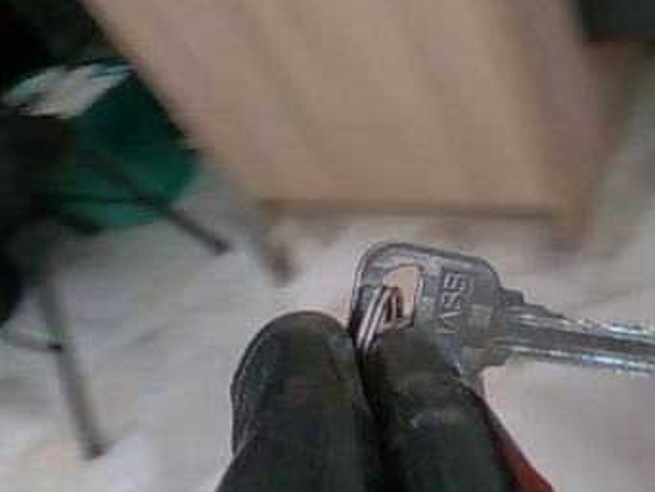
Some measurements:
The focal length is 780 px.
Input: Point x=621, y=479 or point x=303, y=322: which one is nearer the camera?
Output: point x=303, y=322
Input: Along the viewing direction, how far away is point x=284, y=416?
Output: around 2.7 inches
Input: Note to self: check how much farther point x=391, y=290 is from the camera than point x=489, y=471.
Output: around 1.8 inches
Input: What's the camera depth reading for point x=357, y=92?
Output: around 40.9 inches
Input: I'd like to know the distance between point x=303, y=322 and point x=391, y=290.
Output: around 0.8 inches
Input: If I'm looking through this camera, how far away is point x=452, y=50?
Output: around 35.9 inches
